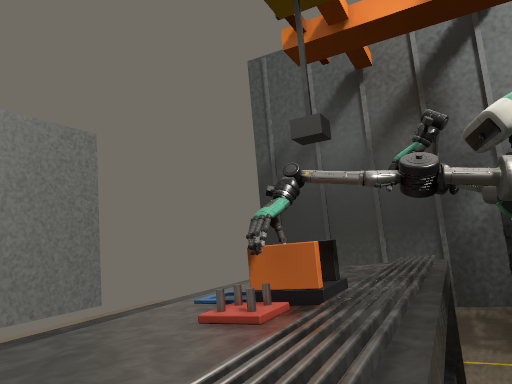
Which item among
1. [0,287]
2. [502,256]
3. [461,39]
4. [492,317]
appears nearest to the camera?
[492,317]

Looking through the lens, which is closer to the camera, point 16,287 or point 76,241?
point 16,287

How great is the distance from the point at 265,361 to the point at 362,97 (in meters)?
5.20

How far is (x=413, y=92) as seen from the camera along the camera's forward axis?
4.93m

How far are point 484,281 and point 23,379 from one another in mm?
4934

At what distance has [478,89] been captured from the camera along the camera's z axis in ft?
15.05

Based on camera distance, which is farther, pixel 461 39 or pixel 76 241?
pixel 76 241

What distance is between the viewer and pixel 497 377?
2345 mm

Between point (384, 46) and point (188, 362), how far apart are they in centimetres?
542.7

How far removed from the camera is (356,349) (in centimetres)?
46.3

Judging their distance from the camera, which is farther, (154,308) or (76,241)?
(76,241)

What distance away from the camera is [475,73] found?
15.144 feet

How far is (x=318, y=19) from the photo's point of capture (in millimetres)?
4136

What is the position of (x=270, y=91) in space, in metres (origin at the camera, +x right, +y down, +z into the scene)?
(0.227, -1.570, 5.907)

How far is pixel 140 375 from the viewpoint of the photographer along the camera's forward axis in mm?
524

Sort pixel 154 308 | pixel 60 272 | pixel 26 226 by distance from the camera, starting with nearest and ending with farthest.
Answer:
pixel 154 308 → pixel 26 226 → pixel 60 272

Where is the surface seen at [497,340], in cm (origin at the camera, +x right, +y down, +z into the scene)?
(196.9, 121.1, 308.3)

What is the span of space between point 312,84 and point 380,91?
98.5 cm

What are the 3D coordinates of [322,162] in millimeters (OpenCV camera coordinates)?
(954, -423, 5421)

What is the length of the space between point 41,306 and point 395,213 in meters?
6.03

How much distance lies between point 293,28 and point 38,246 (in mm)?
5665

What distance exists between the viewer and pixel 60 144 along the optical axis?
24.089 ft

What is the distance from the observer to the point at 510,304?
4265mm
